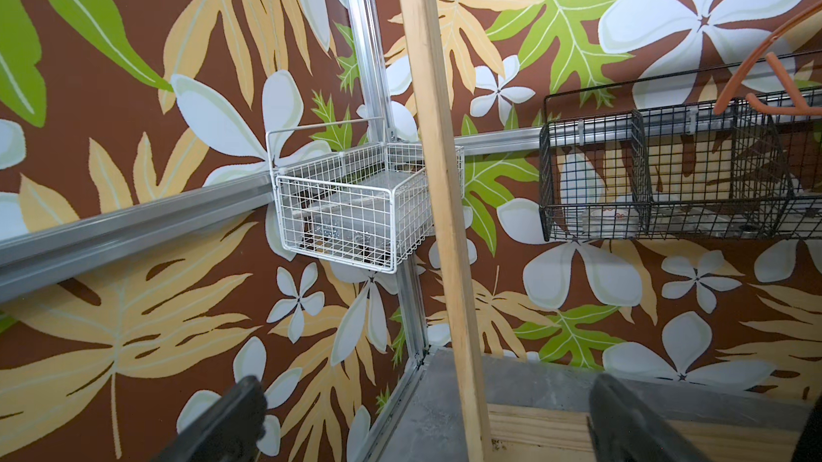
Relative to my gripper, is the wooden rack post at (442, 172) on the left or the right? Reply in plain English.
Looks like right.
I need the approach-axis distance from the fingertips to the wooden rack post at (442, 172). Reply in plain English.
I'd say 6.8 inches.
